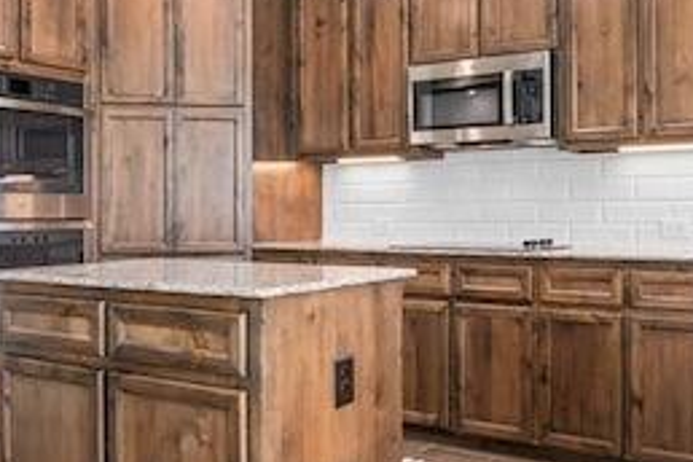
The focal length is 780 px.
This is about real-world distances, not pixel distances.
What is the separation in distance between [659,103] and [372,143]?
1649 millimetres

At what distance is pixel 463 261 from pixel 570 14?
132 cm

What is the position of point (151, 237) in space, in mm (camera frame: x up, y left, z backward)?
(-35, 1103, -4596)

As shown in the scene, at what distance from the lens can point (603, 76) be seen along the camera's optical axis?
365cm

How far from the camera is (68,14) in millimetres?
4361

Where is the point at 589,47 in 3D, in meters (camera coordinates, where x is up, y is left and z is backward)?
(0.90, -1.19, -3.69)

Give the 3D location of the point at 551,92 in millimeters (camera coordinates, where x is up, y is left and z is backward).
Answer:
(690, -1031, -3804)

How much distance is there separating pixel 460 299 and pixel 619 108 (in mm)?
1188

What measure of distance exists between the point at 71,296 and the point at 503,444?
220cm

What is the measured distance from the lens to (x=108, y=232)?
14.7ft

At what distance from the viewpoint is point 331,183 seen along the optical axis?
5.14 metres

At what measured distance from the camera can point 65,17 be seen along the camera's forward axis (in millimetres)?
4351

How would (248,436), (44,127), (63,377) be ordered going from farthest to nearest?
1. (44,127)
2. (63,377)
3. (248,436)

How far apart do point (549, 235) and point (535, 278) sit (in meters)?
0.69

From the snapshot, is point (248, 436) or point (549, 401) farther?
point (549, 401)

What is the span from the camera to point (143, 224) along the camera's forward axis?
4.57m

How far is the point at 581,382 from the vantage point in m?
3.43

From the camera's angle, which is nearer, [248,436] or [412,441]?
[248,436]

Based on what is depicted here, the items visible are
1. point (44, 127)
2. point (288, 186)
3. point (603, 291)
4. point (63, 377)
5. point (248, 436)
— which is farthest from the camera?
point (288, 186)

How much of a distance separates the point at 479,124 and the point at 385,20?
89 cm

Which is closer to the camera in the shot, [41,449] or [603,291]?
[41,449]

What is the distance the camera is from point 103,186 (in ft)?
14.7

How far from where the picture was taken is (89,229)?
174 inches
